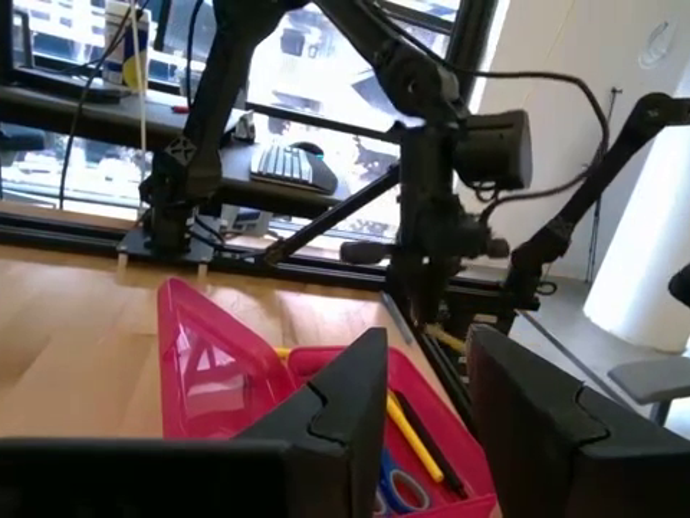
### does the spot at pixel (598, 376) sit further than 110 cm away from the lens
yes

### Who's closer to the camera, the spot at pixel (532, 439) or the spot at pixel (154, 184)?
The spot at pixel (532, 439), I think.

### which is nearer, the spot at pixel (10, 183) or the spot at pixel (460, 449)
It looks like the spot at pixel (460, 449) is nearer.

### In terms of distance to the camera, which is greater: the spot at pixel (268, 199) or the spot at pixel (308, 367)?
My answer is the spot at pixel (268, 199).

### Please estimate how far the spot at pixel (10, 183) lies from the spot at pixel (308, 367). Answer in centimetres.
Around 246.0 cm, point to point.

